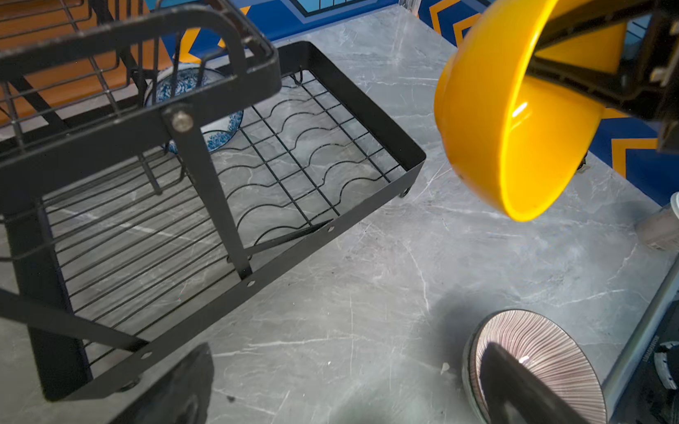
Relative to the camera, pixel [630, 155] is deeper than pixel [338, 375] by 7.9 inches.
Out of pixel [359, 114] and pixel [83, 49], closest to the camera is pixel [83, 49].
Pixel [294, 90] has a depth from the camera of 18.4 inches.
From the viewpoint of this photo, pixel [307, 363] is 11.8 inches away.
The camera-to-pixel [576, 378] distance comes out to 10.1 inches.
